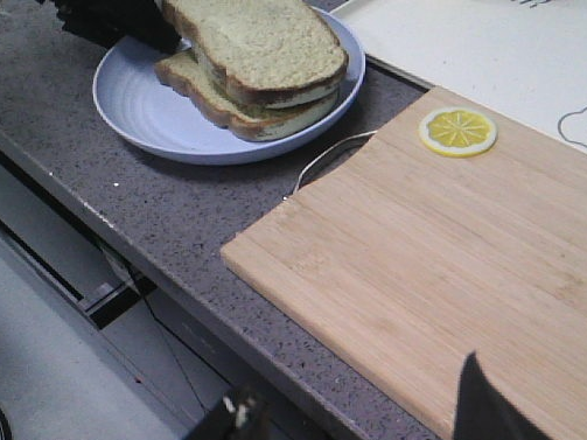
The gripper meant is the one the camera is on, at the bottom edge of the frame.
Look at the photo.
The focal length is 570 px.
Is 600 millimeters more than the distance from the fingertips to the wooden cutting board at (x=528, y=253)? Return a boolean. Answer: True
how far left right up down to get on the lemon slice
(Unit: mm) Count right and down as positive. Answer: (77, -14)
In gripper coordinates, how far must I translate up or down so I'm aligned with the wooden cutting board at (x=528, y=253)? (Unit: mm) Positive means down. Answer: 50
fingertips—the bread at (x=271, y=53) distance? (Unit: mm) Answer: 392
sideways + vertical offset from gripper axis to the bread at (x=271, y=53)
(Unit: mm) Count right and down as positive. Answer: (-64, -69)
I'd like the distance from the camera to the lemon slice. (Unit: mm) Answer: 438
